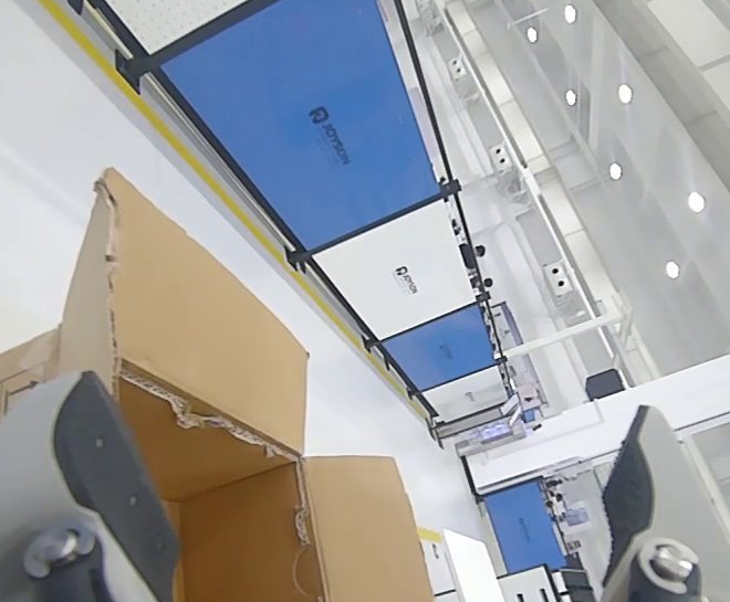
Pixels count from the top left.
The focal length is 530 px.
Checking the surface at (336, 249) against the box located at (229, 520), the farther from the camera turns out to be the surface at (336, 249).
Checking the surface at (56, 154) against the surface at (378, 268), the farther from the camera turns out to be the surface at (378, 268).
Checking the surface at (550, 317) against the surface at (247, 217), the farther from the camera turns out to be the surface at (550, 317).
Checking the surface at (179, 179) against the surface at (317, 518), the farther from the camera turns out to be the surface at (179, 179).
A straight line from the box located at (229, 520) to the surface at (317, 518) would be nine centimetres long.
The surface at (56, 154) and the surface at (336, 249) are one hundred ninety-one centimetres apart.
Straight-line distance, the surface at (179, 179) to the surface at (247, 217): fifty-nine centimetres.
